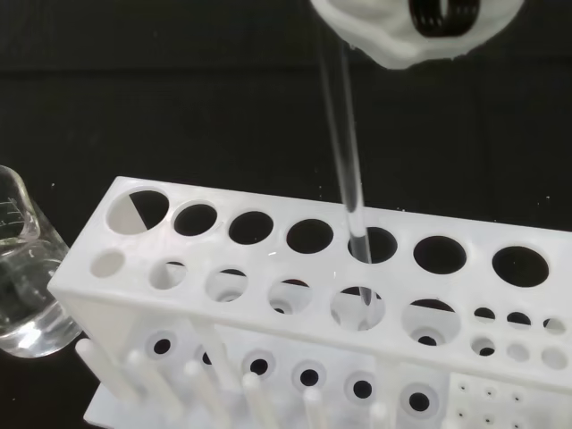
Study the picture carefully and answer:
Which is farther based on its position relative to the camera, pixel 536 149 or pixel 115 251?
pixel 536 149

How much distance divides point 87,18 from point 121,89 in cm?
14.8

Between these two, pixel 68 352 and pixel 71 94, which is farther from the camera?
pixel 71 94

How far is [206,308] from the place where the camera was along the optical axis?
227 millimetres

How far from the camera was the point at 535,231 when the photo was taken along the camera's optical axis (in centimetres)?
23.6

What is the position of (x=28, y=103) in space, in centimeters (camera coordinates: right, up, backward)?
(-23.6, 10.2, -50.0)

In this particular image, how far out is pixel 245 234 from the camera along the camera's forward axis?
0.36 meters

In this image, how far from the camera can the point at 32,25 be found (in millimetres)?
591

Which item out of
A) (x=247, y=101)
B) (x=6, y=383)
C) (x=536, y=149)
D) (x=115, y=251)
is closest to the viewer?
(x=115, y=251)

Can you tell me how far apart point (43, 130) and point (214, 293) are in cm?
30.2

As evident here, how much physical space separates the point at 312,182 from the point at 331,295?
0.18 m

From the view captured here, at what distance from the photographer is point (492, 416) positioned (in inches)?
10.79

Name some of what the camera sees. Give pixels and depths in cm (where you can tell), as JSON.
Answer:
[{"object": "clear glass rod", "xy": [343, 170]}, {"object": "white test tube rack", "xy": [268, 295], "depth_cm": 23.0}]

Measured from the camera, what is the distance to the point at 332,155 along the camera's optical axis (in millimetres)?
411

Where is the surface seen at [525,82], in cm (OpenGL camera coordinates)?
(18.8, 10.6, -43.8)

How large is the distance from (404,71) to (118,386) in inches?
13.10

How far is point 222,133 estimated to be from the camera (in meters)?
0.44

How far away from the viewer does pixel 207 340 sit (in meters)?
0.25
